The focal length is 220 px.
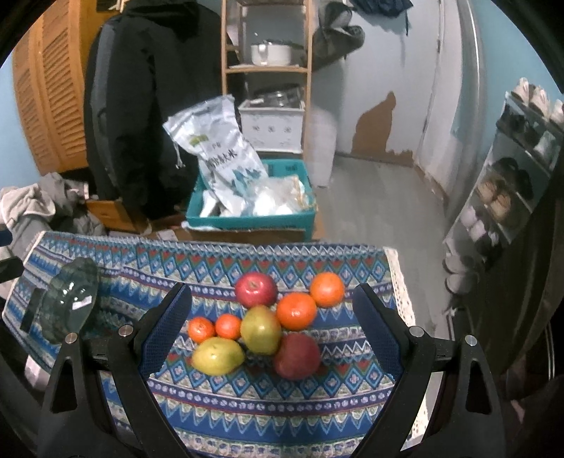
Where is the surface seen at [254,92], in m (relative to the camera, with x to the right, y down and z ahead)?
(-0.075, -0.555, 0.766)

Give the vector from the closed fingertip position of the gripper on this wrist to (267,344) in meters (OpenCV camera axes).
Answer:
(-0.008, 0.132, 0.152)

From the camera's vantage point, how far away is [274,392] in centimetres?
26.5

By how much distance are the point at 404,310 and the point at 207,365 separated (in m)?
0.343

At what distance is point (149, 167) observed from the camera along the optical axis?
0.632 meters

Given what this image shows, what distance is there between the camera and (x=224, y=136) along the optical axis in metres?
0.604

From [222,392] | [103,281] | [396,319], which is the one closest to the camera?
[396,319]

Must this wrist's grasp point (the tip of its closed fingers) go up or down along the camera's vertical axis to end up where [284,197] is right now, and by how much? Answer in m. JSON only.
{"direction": "up", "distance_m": 0.121}

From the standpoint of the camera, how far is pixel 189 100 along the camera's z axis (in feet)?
1.779

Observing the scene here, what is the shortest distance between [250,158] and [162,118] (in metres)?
0.309

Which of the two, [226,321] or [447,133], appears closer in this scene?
[226,321]

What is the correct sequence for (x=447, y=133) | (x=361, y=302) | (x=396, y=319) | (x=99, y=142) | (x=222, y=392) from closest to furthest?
1. (x=396, y=319)
2. (x=361, y=302)
3. (x=222, y=392)
4. (x=99, y=142)
5. (x=447, y=133)

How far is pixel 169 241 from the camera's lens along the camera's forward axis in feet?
1.490

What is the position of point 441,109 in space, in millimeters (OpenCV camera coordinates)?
(1212, -849, 1031)

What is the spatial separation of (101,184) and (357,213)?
120.0 cm

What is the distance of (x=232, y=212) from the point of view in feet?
1.979

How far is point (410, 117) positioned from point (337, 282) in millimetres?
1565

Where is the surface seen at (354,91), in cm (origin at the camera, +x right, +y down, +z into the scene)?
(55.7, -92.4, 119.2)

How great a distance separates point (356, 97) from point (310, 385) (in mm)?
1569

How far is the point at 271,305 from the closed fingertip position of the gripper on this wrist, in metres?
0.266

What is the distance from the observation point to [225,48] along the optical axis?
534 mm

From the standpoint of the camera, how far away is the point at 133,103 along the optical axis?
44.7cm

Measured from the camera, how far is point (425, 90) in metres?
1.042

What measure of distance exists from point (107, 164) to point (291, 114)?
2.152ft

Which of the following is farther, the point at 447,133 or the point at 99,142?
the point at 447,133

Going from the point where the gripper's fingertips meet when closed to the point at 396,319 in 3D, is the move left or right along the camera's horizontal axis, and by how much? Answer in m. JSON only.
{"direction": "right", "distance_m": 0.052}
